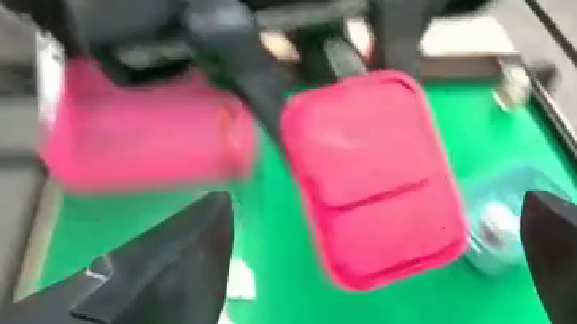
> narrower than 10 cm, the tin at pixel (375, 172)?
yes
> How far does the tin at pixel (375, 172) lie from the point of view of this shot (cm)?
16.5 cm
